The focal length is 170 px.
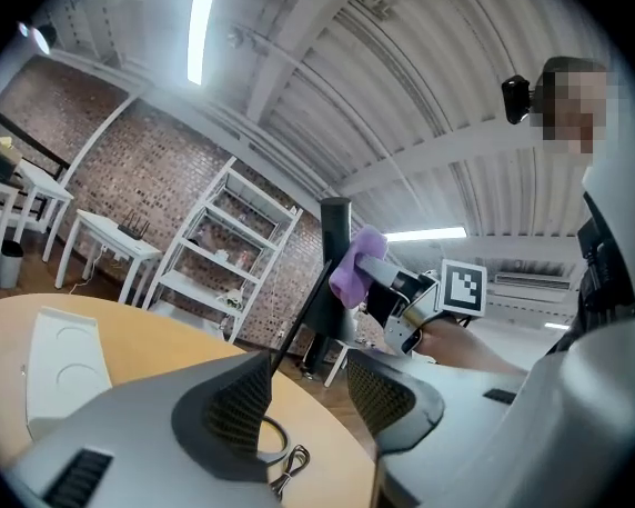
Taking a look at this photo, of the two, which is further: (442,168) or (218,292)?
(218,292)

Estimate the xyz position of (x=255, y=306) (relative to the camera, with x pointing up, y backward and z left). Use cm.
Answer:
(-75.0, -225.9, 88.8)

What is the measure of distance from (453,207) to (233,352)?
2811 millimetres

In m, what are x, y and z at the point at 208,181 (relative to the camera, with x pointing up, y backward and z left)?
(0.976, -1.895, 1.431)

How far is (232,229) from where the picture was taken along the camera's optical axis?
2026 mm

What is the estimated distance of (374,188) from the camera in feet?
7.818

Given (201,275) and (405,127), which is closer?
(405,127)

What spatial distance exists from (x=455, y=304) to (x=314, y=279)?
2660 millimetres

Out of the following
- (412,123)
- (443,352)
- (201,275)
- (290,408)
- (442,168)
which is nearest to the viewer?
(443,352)

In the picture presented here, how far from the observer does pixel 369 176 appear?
1.995m

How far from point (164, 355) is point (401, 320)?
0.614m

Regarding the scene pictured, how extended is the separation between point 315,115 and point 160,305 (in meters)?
2.881

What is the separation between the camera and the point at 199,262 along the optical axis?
1.857 metres

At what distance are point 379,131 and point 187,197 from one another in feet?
7.966

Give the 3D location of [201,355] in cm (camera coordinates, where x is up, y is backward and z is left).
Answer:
(-35.2, -45.5, 40.7)

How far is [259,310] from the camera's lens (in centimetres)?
228.4

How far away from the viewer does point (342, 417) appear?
1425 mm

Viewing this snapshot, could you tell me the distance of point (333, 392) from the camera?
1.961 meters

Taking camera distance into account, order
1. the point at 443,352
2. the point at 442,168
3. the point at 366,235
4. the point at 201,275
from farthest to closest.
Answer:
the point at 201,275 → the point at 442,168 → the point at 366,235 → the point at 443,352

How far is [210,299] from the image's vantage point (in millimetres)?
1479

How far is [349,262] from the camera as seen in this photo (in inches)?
9.89

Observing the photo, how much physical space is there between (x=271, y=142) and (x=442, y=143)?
188.5cm
